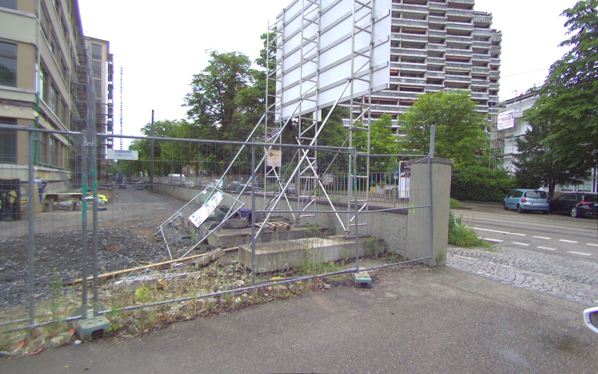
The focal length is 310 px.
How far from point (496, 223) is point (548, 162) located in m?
17.2

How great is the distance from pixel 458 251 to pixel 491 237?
410cm

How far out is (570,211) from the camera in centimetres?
1846

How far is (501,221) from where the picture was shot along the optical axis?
1359cm

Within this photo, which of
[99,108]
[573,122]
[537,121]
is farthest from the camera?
[99,108]

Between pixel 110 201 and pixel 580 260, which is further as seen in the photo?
pixel 110 201

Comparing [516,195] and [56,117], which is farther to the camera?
[56,117]

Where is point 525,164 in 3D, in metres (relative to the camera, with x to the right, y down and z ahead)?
(18.41, -1.97, 25.14)

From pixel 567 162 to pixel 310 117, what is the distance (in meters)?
23.3

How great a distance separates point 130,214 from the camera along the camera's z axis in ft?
42.9

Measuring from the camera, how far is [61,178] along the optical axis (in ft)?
85.8

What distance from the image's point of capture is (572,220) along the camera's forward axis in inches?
571

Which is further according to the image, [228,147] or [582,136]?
[228,147]

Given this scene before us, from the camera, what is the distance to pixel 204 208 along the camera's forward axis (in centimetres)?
793

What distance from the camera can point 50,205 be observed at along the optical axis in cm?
1538

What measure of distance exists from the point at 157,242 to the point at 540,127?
27692mm

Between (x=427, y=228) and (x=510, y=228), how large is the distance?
851 cm

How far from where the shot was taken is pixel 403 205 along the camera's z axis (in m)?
5.41

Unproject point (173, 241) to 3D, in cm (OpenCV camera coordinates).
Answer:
(-291, 114, 700)

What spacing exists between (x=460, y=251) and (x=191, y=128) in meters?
25.4

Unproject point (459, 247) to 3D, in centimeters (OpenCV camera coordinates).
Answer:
(417, 149, 810)

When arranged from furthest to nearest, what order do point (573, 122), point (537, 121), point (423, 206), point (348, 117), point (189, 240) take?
point (537, 121) → point (573, 122) → point (189, 240) → point (348, 117) → point (423, 206)

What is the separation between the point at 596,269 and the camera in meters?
6.37
